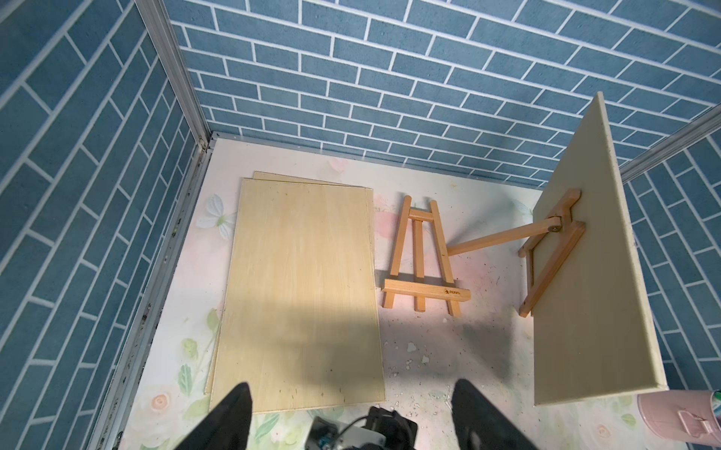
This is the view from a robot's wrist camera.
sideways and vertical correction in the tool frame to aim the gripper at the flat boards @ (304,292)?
Left: 9.7 centimetres; down: 23.5 centimetres.
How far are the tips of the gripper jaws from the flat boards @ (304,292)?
43.7 centimetres.
